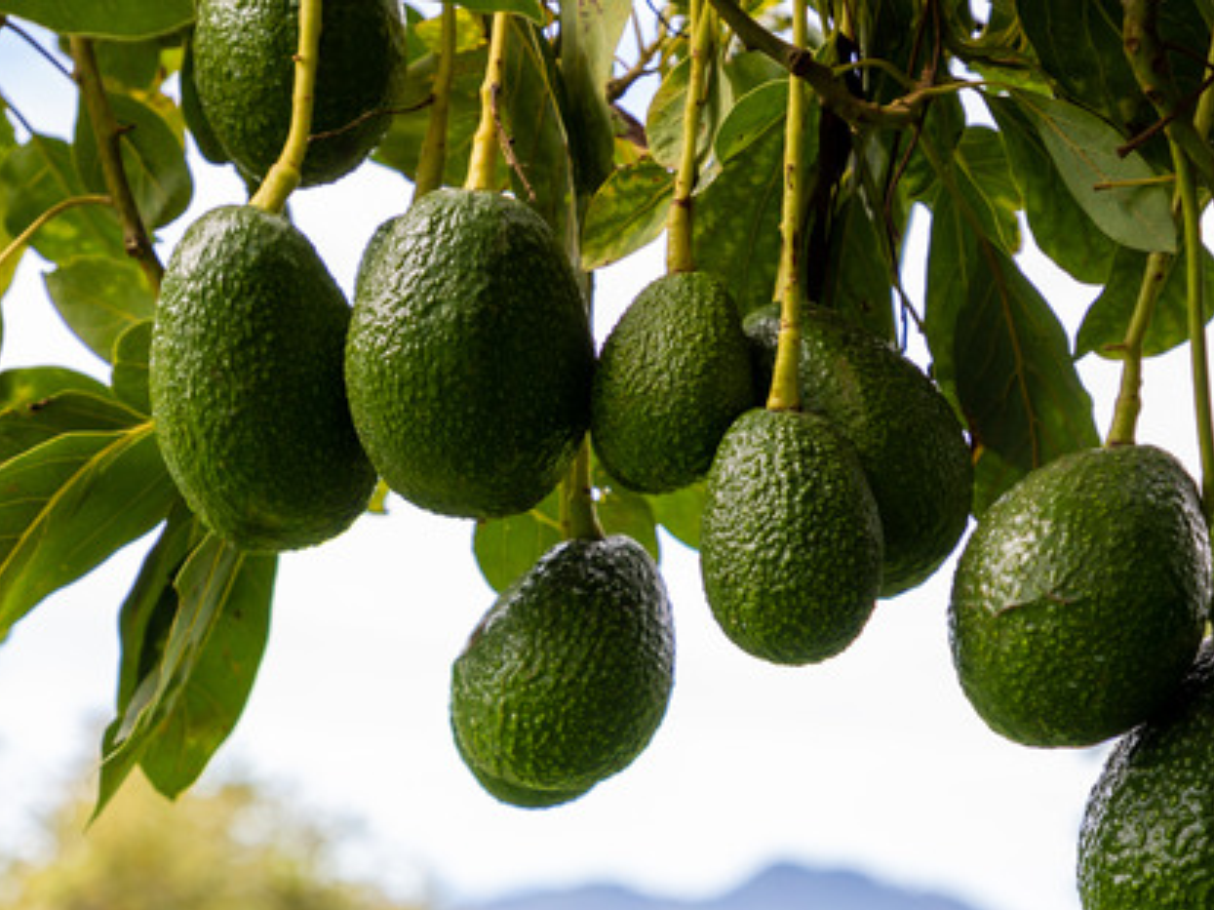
closest between the fruit stem at (112, 159) and the avocado at (1206, 838): the avocado
